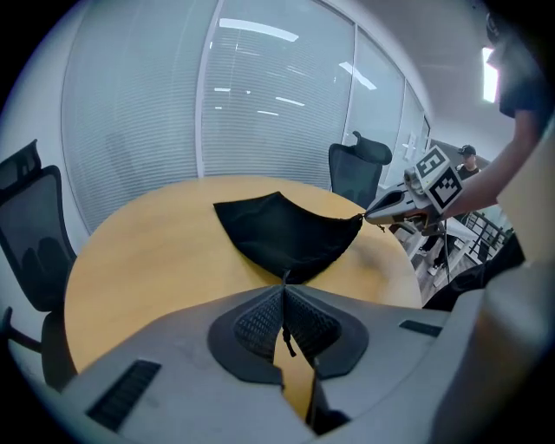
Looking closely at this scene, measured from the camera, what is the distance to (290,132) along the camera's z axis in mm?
786

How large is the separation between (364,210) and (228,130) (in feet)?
2.73

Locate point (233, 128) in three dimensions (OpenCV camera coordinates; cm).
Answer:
(-26.3, -54.8, 65.5)

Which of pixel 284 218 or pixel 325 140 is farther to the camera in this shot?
pixel 325 140

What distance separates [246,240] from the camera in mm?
255

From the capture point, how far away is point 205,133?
609 millimetres

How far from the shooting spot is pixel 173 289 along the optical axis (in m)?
0.15

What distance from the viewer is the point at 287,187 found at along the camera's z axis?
2.069 ft

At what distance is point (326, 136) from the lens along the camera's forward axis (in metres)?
0.89

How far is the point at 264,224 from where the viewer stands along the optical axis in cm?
31.3

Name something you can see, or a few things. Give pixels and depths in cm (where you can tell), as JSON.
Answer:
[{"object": "bag", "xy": [282, 229], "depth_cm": 30.1}, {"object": "thin black cord", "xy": [286, 334]}]

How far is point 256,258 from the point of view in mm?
217

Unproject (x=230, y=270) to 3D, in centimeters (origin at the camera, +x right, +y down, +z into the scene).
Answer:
(-7.6, 7.7, 19.4)

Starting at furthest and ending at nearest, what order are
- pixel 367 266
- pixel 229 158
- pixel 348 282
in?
pixel 229 158 > pixel 367 266 > pixel 348 282

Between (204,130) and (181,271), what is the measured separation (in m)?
0.78

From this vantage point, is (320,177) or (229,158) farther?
(320,177)

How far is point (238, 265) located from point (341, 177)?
77.1 cm

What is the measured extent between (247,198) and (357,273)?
0.40 metres
